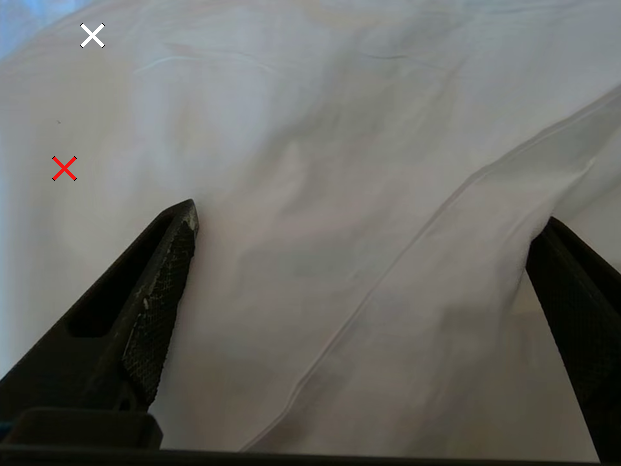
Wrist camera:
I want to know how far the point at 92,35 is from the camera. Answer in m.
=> 0.168 m
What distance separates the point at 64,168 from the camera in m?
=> 0.144 m
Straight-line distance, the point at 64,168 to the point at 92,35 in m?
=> 0.061 m
